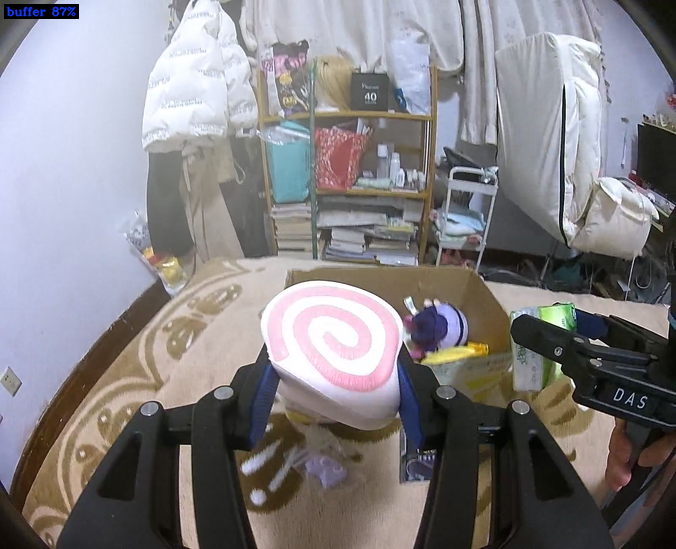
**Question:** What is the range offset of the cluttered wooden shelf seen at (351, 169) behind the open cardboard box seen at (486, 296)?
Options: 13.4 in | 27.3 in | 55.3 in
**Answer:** 27.3 in

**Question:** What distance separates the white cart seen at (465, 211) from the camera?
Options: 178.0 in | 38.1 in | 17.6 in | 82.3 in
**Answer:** 38.1 in

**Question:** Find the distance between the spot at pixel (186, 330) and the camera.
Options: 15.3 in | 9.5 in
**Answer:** 15.3 in

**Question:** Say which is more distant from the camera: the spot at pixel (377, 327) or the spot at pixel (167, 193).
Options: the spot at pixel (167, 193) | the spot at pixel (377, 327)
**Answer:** the spot at pixel (167, 193)

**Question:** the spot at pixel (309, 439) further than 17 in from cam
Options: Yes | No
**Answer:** No

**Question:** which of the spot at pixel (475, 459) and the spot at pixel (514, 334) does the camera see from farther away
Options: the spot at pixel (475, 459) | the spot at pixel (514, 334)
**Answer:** the spot at pixel (514, 334)

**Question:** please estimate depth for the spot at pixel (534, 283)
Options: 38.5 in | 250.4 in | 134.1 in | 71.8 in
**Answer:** 38.5 in

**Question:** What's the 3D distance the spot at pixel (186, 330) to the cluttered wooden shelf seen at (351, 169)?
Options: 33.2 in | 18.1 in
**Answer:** 33.2 in

